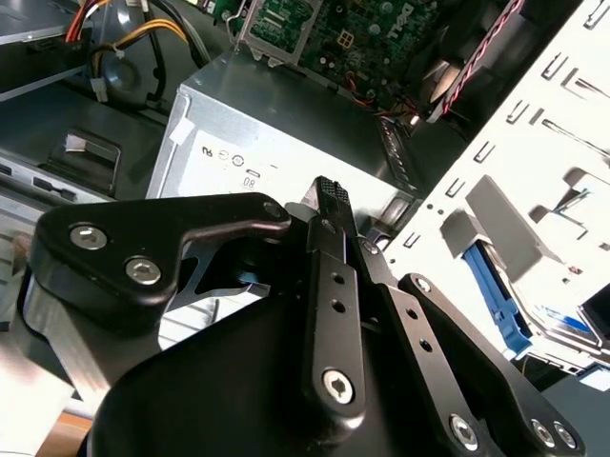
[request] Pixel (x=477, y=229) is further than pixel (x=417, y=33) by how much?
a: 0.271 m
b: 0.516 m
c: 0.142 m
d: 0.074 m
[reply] d
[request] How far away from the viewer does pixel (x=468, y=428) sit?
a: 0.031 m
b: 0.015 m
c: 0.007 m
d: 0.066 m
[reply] d
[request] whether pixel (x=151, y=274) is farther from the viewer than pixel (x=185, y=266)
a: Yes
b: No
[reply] b
